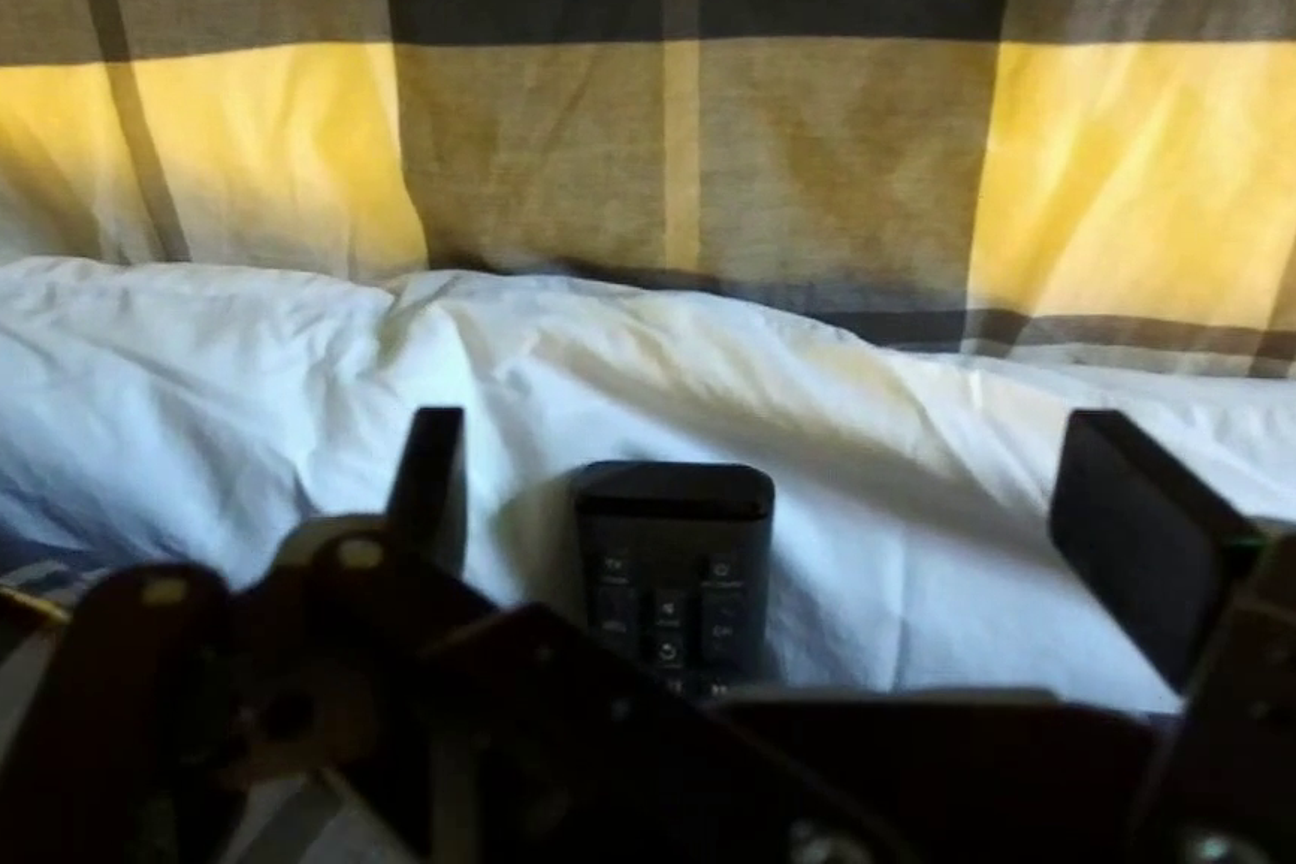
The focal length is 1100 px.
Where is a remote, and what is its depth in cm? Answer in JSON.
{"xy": [679, 558], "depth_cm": 27.0}
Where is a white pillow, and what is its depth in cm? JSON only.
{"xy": [76, 371], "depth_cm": 28.7}
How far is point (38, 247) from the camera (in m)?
0.34
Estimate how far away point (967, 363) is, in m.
0.29
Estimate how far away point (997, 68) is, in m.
0.27
